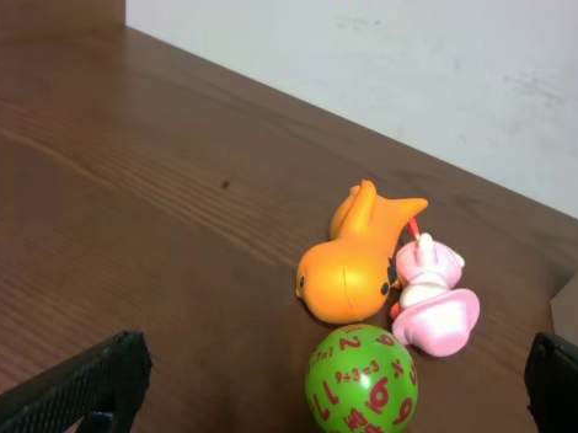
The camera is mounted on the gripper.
To center the green ball on the tool axis, the gripper moves 0.017 m right and 0.104 m down.
Taken left-right from the claw, the yellow toy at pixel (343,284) is located 0.008 m right.
Along the camera's viewing axis, the yellow toy is 0.273 m out.
To be level with the green ball, the gripper must still advance 0.077 m.
